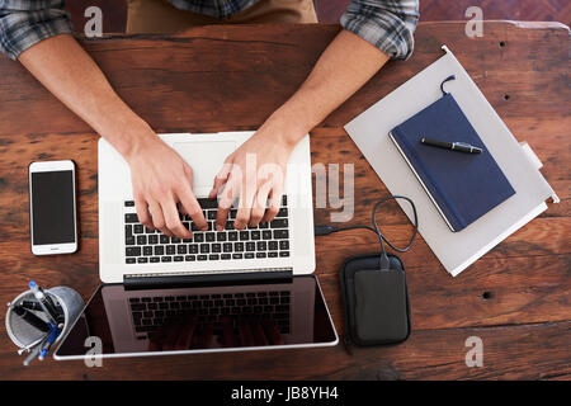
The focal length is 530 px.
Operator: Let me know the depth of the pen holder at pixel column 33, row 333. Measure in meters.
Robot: 0.81m.
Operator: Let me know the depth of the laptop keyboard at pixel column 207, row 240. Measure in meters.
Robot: 0.86m.
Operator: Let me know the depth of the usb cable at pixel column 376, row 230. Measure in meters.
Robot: 0.90m.
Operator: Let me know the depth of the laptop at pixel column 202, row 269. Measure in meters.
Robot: 0.85m.
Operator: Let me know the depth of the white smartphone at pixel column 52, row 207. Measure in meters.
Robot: 0.88m.
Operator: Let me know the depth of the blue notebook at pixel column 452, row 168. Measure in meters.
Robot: 0.88m.
